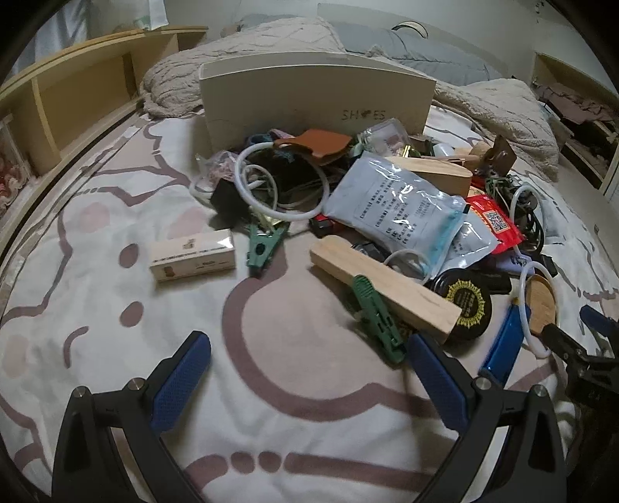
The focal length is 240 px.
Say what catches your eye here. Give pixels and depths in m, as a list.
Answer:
- white pouch (395,205): 0.160 m
- small cream carton (192,260): 0.130 m
- beige shoe box (313,97): 0.205 m
- black round tin (464,302): 0.121 m
- green clip (377,319): 0.115 m
- wooden block (383,288): 0.118 m

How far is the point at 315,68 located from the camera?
178mm

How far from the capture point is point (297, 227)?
0.183 metres

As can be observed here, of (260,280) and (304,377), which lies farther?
(260,280)

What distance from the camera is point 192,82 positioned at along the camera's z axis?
355 mm

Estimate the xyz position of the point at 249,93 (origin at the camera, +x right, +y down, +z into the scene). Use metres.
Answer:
(-0.055, -0.165, 0.180)

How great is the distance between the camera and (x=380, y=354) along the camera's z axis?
119 mm

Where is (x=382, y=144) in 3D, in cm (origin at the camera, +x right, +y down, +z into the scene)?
(8.0, -12.8, 21.9)

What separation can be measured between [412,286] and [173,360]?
0.389 ft

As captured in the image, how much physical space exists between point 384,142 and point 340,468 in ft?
0.897

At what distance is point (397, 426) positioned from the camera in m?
0.090

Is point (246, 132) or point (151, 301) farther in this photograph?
point (246, 132)

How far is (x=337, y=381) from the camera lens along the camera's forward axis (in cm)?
10.9

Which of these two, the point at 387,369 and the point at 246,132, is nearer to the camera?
the point at 387,369

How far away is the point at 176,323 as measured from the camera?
0.397 feet

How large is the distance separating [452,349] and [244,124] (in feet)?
0.860

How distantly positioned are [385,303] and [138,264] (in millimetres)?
170

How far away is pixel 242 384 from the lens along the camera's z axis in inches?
4.11
